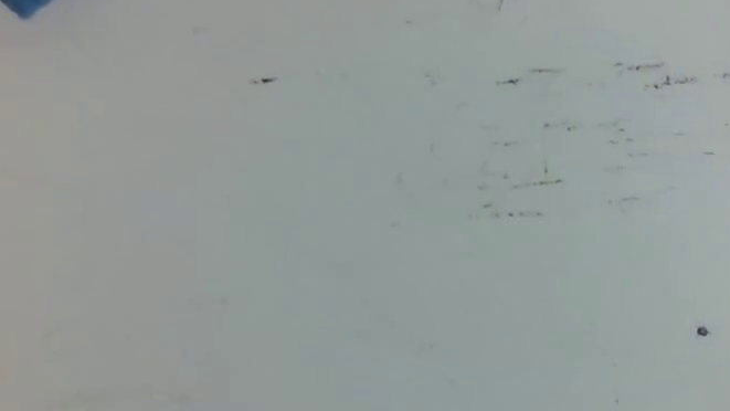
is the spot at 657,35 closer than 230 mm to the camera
no
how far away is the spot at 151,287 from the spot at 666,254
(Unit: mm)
about 168 mm
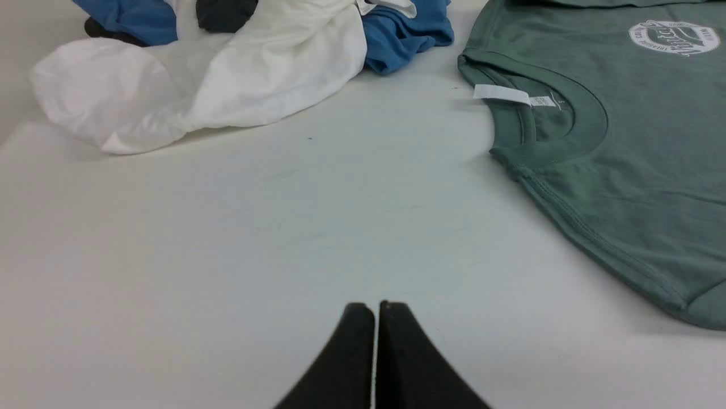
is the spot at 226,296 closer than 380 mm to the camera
yes
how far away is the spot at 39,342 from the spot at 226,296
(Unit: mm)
about 99 mm
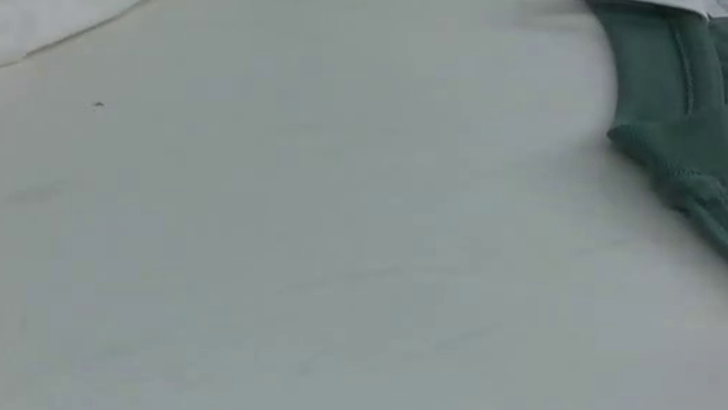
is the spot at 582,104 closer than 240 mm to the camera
no
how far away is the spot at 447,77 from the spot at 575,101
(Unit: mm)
about 40 mm
